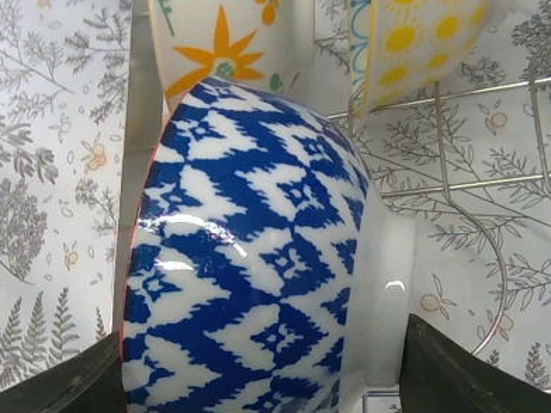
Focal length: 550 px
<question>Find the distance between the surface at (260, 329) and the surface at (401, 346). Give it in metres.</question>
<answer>About 0.041 m, straight-line.</answer>
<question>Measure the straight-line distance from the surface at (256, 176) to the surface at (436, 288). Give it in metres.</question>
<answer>They're about 0.169 m apart.</answer>
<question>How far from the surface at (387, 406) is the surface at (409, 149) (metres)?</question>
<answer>Around 0.129 m.</answer>
